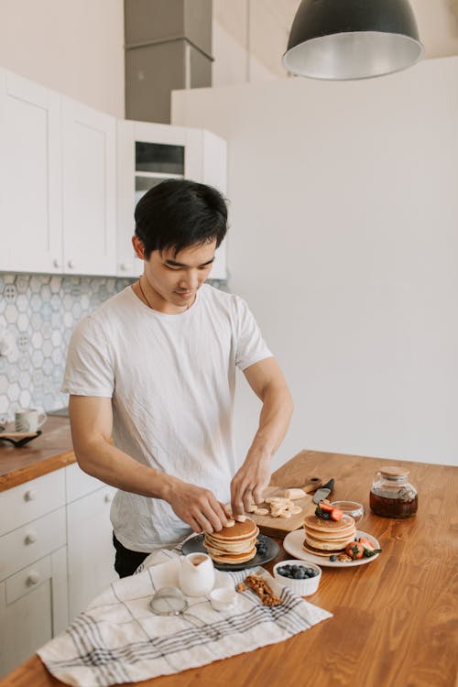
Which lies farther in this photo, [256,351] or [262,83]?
[262,83]

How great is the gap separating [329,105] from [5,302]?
1.92m

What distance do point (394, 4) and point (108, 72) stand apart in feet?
7.29

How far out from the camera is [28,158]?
7.86 ft

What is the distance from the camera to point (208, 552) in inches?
51.1

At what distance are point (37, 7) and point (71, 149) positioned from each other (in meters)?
0.79

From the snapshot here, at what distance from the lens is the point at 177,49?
350 centimetres

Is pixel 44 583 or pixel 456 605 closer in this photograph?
pixel 456 605

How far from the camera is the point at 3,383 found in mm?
2740

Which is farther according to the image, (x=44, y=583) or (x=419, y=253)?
(x=419, y=253)

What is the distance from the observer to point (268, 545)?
1.37 metres

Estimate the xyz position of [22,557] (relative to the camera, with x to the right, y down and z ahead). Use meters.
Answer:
(-0.71, 0.74, 2.11)

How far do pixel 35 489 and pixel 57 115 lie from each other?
1.50m

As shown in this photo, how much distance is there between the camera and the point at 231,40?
4.13 m

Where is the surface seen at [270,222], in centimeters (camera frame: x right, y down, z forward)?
(23, -68, 340)

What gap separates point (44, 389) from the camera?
3.00 m

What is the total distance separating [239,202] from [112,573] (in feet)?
6.72

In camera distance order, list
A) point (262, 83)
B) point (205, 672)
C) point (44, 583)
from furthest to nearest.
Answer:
point (262, 83)
point (44, 583)
point (205, 672)

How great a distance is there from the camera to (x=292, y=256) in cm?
338

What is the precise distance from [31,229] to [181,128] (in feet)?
3.76

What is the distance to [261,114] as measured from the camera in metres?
3.38

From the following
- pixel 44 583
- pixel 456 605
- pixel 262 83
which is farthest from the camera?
pixel 262 83

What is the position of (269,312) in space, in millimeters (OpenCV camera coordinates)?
(230, -173, 3445)
